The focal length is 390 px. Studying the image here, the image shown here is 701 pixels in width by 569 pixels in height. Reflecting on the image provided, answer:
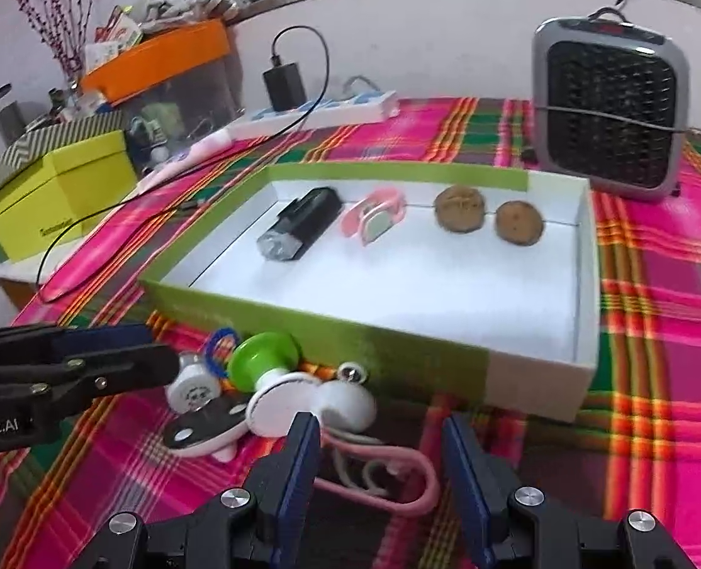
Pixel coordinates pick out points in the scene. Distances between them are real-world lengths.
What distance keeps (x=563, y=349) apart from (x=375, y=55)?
1.887 feet

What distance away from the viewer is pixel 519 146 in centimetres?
32.7

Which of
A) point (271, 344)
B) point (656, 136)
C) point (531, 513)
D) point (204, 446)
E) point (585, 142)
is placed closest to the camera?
point (531, 513)

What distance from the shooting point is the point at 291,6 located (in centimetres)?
53.8

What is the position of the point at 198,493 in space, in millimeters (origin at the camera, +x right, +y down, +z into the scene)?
(-66, 86, 137)

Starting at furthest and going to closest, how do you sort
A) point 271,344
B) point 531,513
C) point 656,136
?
point 656,136 > point 271,344 > point 531,513

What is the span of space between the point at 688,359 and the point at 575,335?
6.2 cm

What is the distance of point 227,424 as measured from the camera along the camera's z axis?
13.8 centimetres

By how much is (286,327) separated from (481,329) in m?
0.088

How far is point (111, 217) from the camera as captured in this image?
439mm

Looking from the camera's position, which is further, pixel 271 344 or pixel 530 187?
pixel 530 187

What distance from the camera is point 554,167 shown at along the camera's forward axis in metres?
0.248

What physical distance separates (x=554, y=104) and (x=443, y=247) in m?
0.135

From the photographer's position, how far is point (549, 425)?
0.415ft

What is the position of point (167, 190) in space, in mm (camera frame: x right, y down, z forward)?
(-232, -124, 445)

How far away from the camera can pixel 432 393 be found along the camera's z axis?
0.149 metres

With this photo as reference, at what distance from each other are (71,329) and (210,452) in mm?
108

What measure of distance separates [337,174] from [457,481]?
9.16 inches

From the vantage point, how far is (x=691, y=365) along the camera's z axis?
124 millimetres

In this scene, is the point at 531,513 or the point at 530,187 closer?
the point at 531,513

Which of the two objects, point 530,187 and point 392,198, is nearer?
point 530,187

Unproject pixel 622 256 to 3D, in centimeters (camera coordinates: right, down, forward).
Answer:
(15.7, -2.1, 18.6)

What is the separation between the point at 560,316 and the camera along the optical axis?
16.5cm
